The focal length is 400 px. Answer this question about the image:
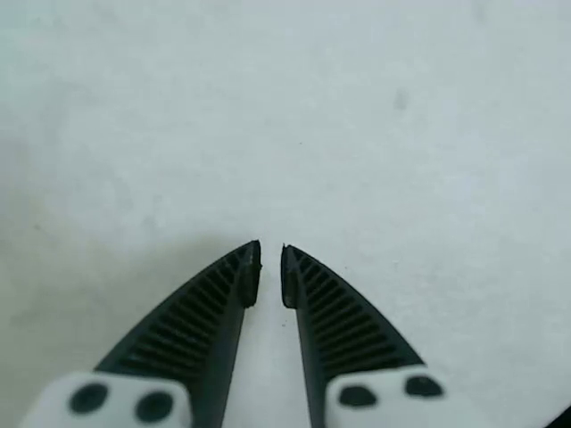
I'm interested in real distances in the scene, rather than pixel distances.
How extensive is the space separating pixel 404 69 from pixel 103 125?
0.128 meters

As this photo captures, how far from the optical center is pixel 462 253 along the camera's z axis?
183mm

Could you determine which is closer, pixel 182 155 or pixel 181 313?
pixel 181 313

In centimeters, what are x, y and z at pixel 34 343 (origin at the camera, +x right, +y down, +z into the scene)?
(-10.6, 5.3, 16.3)

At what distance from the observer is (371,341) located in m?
0.093

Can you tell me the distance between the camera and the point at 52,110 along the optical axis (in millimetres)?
160

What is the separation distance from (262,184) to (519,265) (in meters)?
0.124

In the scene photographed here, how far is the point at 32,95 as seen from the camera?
0.521 feet

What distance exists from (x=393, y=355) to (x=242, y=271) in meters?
0.052

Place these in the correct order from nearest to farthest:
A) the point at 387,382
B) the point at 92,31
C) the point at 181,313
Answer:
the point at 387,382, the point at 181,313, the point at 92,31

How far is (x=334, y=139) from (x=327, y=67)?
0.099ft

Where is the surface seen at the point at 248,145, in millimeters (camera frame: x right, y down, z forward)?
(-19, -29, 168)

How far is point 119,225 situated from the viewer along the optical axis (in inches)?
6.46

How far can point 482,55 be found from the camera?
17.9 centimetres

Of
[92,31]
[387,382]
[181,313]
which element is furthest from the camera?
[92,31]

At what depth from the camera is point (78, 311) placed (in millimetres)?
164

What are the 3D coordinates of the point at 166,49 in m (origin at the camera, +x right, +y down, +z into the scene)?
(-0.052, -0.066, 0.162)

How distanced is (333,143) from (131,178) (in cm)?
8.5

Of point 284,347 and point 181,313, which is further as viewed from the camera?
point 284,347

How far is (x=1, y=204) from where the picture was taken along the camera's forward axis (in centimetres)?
16.0

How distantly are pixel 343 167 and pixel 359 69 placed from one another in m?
0.042

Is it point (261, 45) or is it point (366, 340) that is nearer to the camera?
point (366, 340)

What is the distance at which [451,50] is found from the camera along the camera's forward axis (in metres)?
0.176
